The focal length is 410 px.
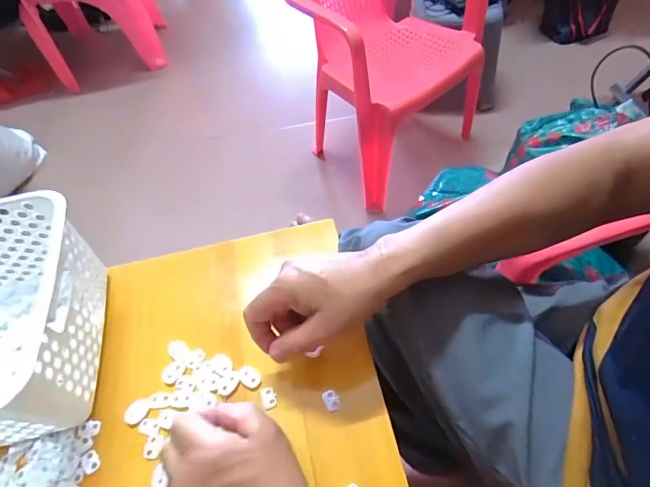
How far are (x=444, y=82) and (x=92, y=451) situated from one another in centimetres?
94.7

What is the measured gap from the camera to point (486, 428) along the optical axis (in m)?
0.343

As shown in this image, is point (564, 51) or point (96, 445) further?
point (564, 51)

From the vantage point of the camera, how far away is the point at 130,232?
1310 mm

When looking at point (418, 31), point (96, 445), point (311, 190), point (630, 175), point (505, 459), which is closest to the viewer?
point (630, 175)

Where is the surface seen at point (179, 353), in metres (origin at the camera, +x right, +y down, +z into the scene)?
(-0.140, 0.107, 0.414)

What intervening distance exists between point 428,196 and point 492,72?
2.142 feet

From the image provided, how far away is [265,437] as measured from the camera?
1.027 ft

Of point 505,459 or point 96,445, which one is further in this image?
point 96,445

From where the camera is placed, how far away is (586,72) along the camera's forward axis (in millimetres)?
1483

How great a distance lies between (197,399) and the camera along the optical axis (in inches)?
15.44

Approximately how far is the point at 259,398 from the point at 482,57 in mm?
985

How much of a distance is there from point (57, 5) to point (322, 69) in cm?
127.2

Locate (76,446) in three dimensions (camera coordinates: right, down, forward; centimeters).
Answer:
(-21.6, 17.8, 38.0)

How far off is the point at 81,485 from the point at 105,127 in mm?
1477

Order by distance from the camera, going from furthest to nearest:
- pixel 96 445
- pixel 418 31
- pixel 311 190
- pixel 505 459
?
pixel 311 190
pixel 418 31
pixel 96 445
pixel 505 459

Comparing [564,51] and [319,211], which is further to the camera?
[564,51]

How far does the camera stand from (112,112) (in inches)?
61.09

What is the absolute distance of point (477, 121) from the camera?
1.295 metres

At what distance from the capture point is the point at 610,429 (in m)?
0.314

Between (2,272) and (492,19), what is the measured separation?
46.55 inches

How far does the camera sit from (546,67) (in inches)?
59.46

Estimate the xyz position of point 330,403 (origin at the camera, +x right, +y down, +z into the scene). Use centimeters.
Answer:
(0.6, 14.6, 37.4)
